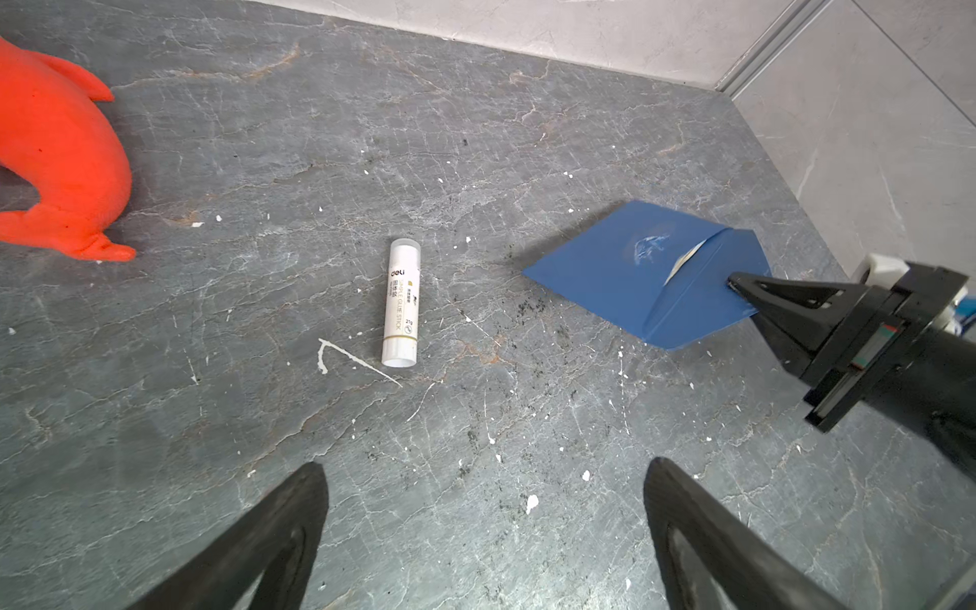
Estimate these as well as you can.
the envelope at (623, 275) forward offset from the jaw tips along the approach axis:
20.6 cm.
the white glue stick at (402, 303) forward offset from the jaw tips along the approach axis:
16.8 cm.
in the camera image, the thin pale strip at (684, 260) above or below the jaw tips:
Above.
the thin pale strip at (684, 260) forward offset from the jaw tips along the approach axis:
20.6 cm.
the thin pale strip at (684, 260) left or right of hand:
Right.
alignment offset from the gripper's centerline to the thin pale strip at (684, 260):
Right 17.2 cm, then down 2.2 cm.
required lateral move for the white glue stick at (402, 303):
Left.
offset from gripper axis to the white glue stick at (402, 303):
Left 6.2 cm, then down 3.8 cm.
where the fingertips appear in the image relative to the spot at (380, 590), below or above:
Above.
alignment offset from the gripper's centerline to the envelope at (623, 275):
Right 12.2 cm, then down 3.5 cm.
